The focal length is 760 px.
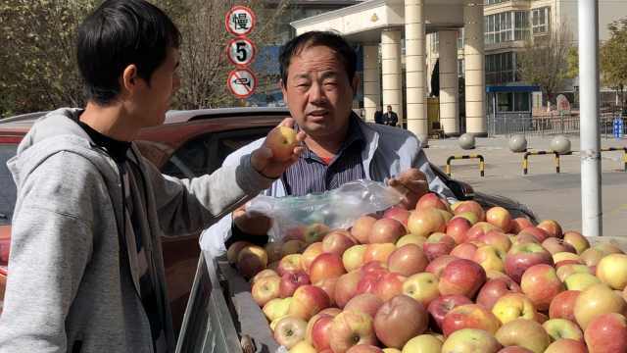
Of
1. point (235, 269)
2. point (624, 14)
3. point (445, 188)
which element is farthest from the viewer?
point (624, 14)

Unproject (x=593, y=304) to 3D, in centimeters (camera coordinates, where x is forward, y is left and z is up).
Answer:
(214, -79, -36)

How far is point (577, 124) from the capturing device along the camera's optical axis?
40250 millimetres

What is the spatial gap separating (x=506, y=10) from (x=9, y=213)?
67.2 m

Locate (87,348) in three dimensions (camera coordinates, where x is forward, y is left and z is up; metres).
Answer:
(2.04, 0.61, -0.46)

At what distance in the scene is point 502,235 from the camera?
287cm

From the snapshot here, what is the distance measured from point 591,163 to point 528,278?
382 centimetres

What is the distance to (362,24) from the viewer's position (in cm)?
3422

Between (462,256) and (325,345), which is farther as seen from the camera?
(462,256)

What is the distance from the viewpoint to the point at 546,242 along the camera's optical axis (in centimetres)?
289

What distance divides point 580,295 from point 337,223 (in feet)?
4.14

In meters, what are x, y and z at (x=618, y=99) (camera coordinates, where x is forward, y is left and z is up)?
(58.88, -23.64, 5.96)

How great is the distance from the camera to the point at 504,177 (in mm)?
17344

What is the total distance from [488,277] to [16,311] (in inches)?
58.0

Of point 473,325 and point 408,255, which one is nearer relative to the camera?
point 473,325

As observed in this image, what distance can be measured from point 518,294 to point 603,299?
25 centimetres

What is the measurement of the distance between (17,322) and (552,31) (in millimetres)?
63836

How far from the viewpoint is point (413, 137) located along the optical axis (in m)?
3.64

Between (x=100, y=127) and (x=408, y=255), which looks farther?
(x=408, y=255)

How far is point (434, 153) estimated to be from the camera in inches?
1033

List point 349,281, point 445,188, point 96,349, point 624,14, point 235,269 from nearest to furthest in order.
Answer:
point 96,349
point 349,281
point 235,269
point 445,188
point 624,14

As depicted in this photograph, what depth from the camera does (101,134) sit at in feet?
7.27

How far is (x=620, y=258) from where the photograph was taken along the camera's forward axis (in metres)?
2.46
